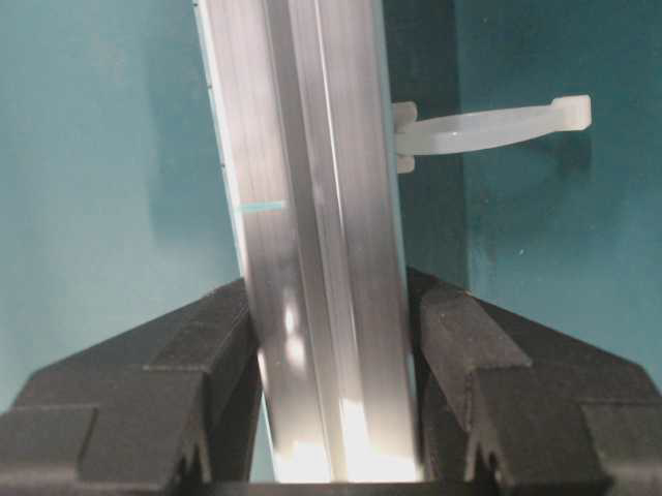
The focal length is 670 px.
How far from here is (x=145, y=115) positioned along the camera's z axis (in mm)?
168

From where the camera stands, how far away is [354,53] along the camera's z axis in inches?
4.51

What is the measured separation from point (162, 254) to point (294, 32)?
8.5 cm

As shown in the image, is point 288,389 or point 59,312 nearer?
point 288,389

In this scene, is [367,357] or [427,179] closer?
[367,357]

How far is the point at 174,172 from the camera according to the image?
17.3cm

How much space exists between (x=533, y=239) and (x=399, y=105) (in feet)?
0.174

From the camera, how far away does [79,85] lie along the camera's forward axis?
166 millimetres

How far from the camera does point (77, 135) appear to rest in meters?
0.170

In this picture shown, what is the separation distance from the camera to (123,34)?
0.162 meters

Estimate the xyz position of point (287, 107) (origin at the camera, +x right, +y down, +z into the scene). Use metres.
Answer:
(-0.007, -0.026, 0.117)

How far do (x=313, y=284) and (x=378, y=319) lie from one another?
13 mm

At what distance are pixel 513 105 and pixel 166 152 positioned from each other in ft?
0.290

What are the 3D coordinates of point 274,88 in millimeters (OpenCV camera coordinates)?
(-9, -29, 116)

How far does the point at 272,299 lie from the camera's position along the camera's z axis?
0.124m

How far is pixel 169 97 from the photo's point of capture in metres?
0.167

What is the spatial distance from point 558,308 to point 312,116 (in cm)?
10.3

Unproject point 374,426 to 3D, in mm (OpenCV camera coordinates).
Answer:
(9, 32, 129)

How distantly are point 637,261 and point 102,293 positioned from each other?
14.6cm

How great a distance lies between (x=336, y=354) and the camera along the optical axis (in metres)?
0.127

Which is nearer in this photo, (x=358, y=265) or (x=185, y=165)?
(x=358, y=265)
